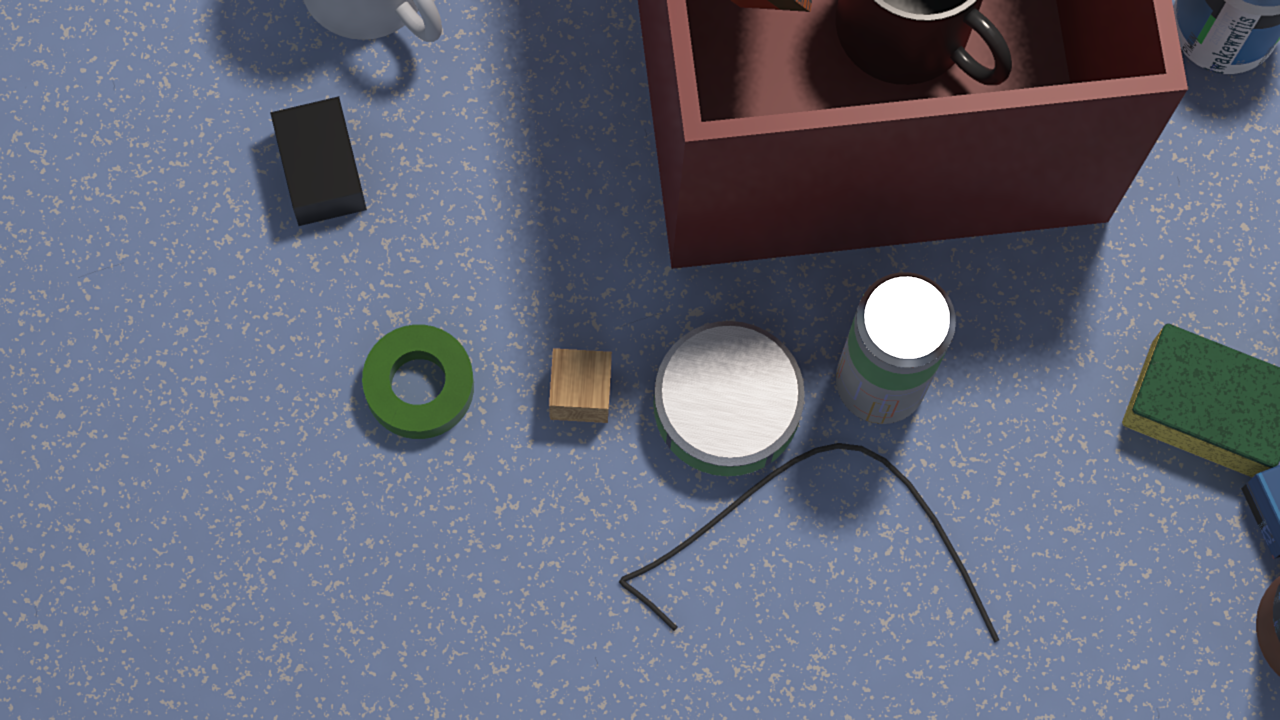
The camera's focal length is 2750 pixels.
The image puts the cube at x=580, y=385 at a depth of 1.55 m.
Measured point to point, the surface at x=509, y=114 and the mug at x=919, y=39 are 0.25 m apart.
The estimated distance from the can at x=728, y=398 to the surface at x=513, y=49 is 0.26 m.
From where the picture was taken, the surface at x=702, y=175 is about 1.45 m away.
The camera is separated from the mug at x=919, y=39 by 1.57 m.
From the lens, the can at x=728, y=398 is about 1.55 m away.
